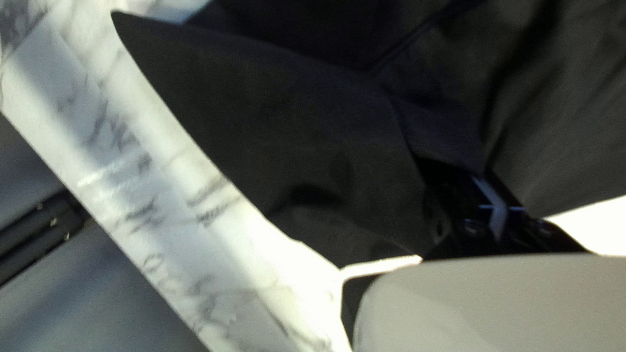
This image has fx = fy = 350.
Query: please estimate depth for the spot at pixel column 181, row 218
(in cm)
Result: roughly 36.1 centimetres
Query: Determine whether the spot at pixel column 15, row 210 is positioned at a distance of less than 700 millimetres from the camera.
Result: yes
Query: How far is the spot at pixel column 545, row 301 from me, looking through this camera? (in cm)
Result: roughly 7.2 centimetres
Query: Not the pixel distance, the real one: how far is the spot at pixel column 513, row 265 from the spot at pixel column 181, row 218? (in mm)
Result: roughly 332 millimetres
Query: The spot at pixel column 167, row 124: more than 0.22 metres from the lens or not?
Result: yes
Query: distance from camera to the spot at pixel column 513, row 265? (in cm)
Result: roughly 8.1 centimetres
